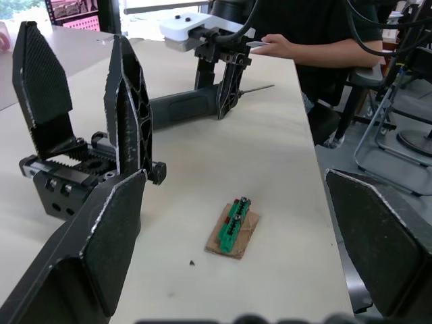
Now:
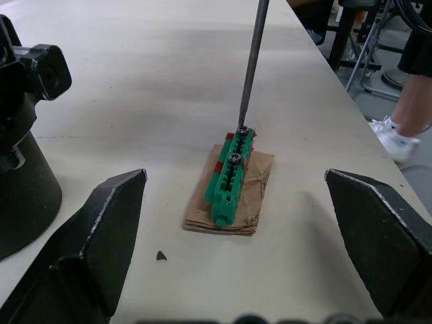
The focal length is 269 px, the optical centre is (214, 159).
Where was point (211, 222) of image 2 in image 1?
[219, 250]
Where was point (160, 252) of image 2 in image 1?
[191, 261]
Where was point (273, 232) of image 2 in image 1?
[251, 260]
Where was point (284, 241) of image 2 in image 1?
[256, 265]
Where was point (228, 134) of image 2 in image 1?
[235, 200]
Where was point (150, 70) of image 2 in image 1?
[191, 141]
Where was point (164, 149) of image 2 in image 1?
[197, 203]
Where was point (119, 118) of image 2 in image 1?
[171, 177]
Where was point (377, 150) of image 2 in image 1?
[325, 221]
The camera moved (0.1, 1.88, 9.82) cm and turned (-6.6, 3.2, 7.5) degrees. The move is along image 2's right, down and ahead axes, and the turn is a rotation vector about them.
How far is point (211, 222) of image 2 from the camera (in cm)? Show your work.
In image 1: (219, 250)
Lens distortion: small
Corrected for the turn = (219, 250) rotated by (6.6, -3.2, -7.5) degrees = (214, 216)
Parallax in y = 216 - 222 = -6 px, too small to triangulate
Estimated depth ≈ 10.2 cm
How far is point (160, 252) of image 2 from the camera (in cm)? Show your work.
In image 1: (191, 261)
Lens distortion: small
Corrected for the turn = (191, 261) rotated by (6.6, -3.2, -7.5) degrees = (188, 230)
Parallax in x = 188 - 160 = 28 px
Pixels from centre = 188 - 214 = -26 px
Depth = (focal length * move right - pixels from centre * move ahead) / parallax = (269 * 0.1 - (-26) * 9.82) / 28 = (26.9 - (-255.32)) / 28 = 282.22 / 28 = 10.1 cm
